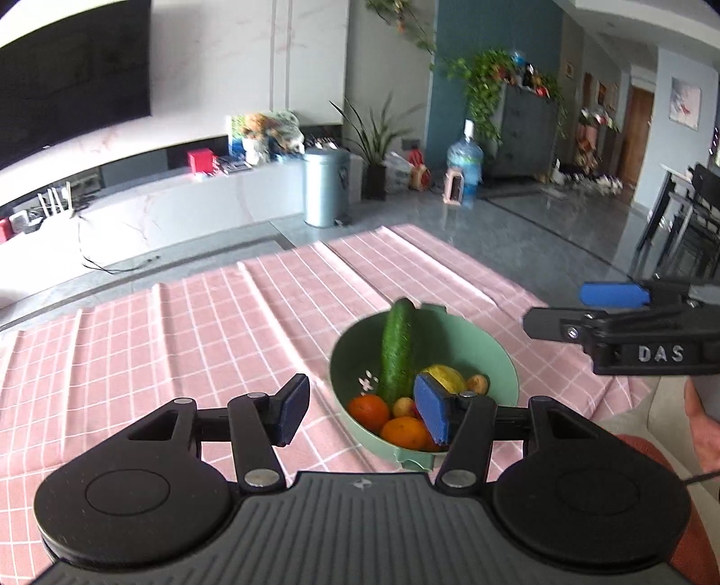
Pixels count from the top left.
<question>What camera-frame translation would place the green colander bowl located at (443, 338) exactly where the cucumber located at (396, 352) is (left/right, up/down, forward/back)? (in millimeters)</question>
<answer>left by 65 millimetres, then down by 8 millimetres, then back by 54 millimetres</answer>
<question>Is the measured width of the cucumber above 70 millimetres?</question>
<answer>no</answer>
